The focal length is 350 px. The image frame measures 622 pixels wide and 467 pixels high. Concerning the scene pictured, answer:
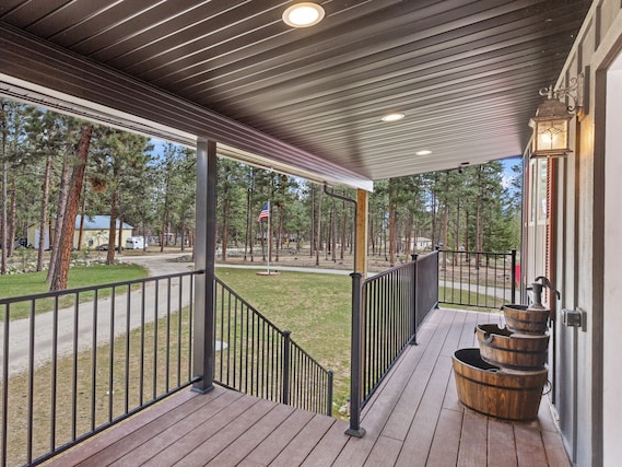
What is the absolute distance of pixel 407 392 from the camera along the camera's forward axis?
274 centimetres

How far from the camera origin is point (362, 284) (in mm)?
2293

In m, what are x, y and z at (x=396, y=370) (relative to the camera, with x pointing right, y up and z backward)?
(0.76, -1.21, -3.13)

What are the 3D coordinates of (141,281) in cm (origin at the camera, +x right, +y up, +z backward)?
(-113, -32, -240)

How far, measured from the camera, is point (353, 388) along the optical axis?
2.23 m

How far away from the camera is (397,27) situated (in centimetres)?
178

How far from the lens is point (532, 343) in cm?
224

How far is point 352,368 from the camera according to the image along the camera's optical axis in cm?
227

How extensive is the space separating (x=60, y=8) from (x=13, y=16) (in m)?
0.25

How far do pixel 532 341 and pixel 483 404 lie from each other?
20.8 inches

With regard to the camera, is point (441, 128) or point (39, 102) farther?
point (441, 128)

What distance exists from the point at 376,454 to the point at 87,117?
2.79m

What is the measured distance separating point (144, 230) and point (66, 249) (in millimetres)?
26665

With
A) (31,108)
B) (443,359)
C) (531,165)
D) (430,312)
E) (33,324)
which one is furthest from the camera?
(31,108)

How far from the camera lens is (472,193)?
16092 millimetres

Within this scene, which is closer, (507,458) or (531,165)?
(507,458)

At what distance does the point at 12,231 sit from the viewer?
12.9m

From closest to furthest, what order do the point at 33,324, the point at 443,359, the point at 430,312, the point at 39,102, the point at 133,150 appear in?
the point at 33,324, the point at 39,102, the point at 443,359, the point at 430,312, the point at 133,150

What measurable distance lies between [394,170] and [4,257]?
13.1 m

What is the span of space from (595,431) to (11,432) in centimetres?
569

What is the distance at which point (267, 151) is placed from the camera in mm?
3800

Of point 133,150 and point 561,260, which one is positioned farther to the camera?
point 133,150

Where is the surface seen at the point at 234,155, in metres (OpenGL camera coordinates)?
(-0.82, 0.83, -3.83)
